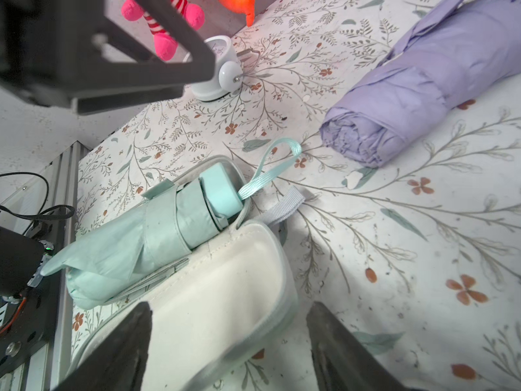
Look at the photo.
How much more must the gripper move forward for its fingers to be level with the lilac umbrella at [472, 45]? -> approximately 10.4cm
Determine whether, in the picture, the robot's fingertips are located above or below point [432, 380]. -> above
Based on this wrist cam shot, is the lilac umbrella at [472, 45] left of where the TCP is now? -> no
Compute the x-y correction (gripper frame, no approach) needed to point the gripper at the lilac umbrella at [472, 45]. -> right by 15.6cm, up by 10.4cm
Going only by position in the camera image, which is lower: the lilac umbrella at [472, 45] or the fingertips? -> the fingertips
